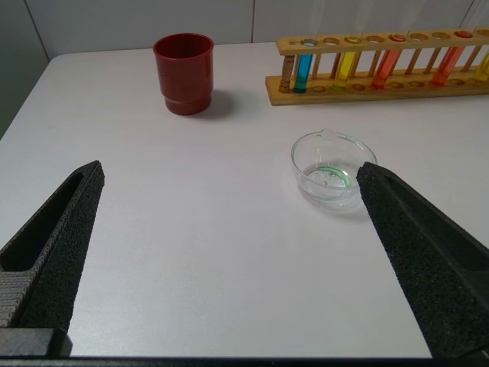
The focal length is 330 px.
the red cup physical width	0.073 meters.
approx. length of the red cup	0.114 meters.
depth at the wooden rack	0.495 meters.
